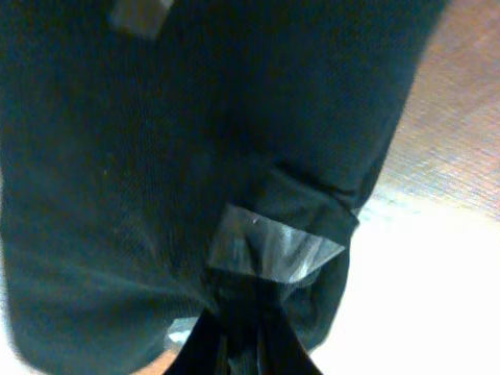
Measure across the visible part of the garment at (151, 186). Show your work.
Actual span ≈ 16.2 cm
Opposite edges: (2, 186), (372, 186)
Apparent span = 372 - 2 = 370 px
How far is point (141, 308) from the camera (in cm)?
16.7
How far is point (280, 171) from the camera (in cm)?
13.4
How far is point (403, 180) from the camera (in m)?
0.140
